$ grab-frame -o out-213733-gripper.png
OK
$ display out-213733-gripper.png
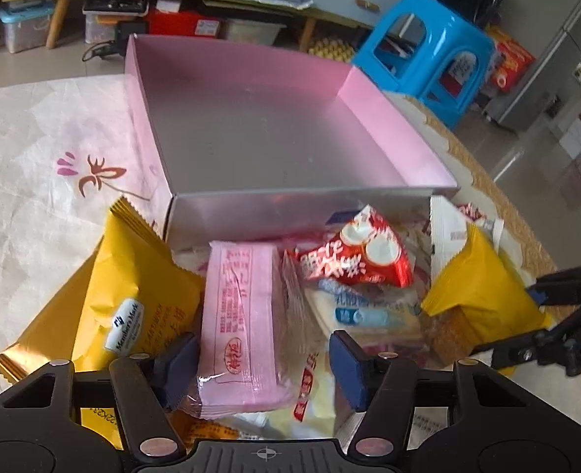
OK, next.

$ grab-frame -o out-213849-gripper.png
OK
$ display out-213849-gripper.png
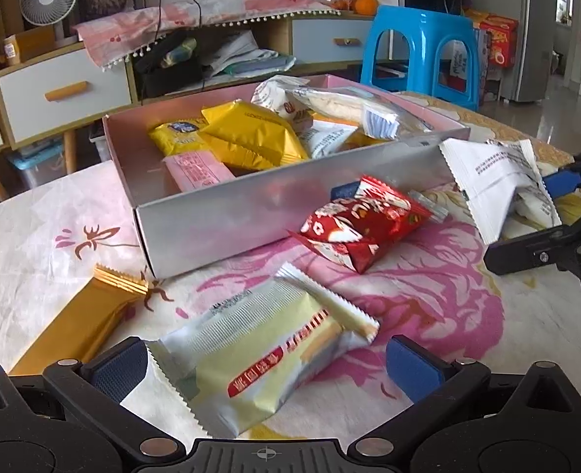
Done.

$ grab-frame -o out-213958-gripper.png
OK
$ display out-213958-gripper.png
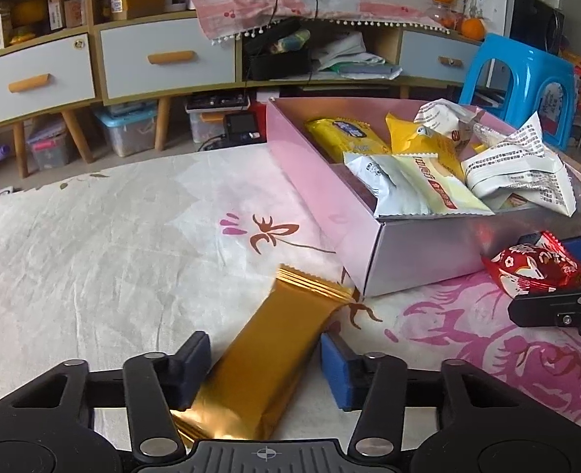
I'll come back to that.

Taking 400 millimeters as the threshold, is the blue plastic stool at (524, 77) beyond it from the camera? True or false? true
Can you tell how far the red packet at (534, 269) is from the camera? 169 millimeters
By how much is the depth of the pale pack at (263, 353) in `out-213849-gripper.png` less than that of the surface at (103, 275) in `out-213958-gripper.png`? 51 millimeters
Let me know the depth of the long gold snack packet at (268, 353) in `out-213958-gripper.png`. 144 millimeters
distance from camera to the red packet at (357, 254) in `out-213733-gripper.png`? 203 millimeters
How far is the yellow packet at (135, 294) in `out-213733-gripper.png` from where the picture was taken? 137 millimeters
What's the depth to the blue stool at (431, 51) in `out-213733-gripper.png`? 980 millimeters
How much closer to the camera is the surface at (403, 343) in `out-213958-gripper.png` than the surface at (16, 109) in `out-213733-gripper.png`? 54 millimeters
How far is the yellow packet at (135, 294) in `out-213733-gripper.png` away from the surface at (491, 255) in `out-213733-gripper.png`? 218 millimeters
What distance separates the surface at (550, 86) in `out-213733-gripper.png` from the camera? 1741 millimeters
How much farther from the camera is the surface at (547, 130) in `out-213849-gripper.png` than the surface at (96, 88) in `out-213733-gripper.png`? 1284 millimeters
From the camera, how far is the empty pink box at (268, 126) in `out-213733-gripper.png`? 318 millimeters
